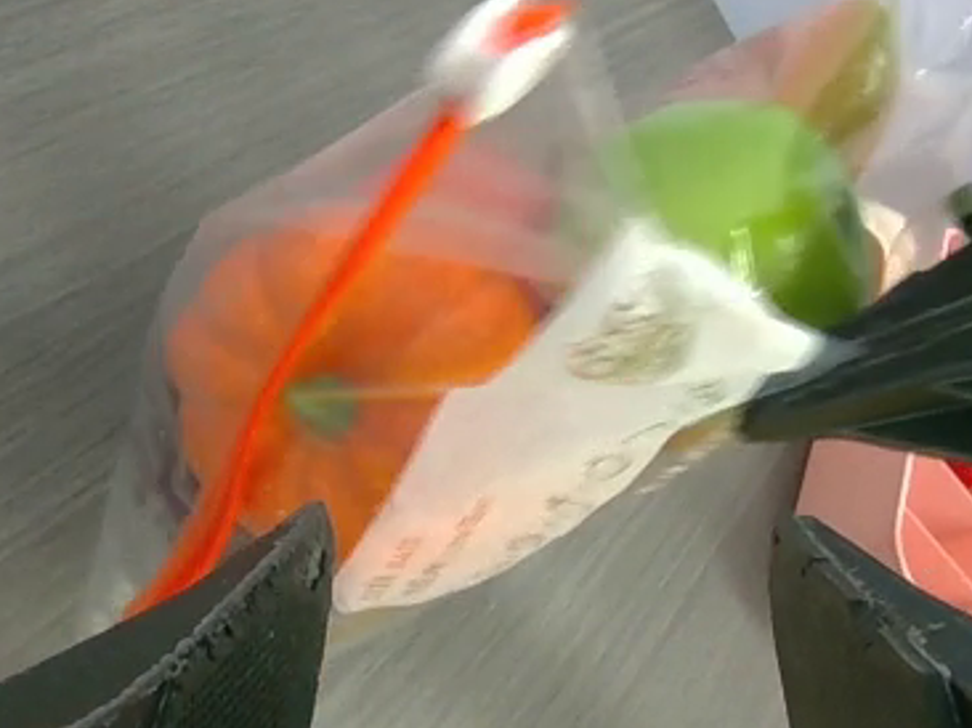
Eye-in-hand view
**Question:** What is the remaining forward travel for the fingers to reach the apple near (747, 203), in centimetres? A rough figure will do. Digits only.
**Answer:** 9

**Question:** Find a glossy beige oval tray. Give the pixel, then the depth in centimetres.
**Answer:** Not in view.

